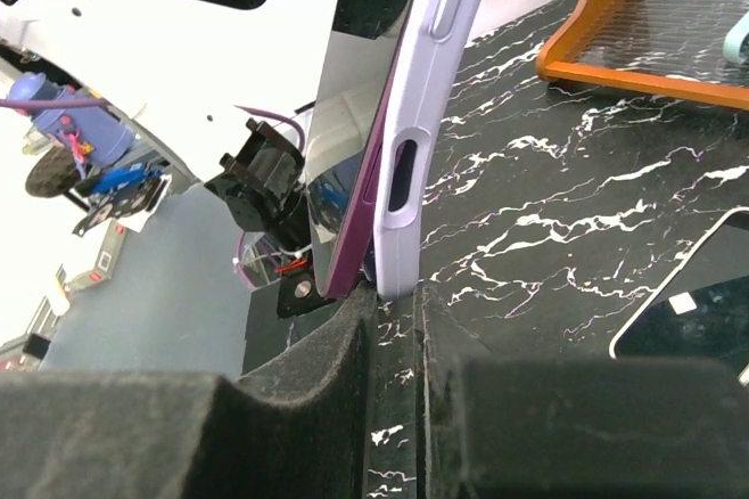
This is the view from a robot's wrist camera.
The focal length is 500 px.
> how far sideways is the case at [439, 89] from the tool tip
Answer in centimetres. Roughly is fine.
Right by 1 cm.
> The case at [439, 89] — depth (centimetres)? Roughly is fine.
10 cm.
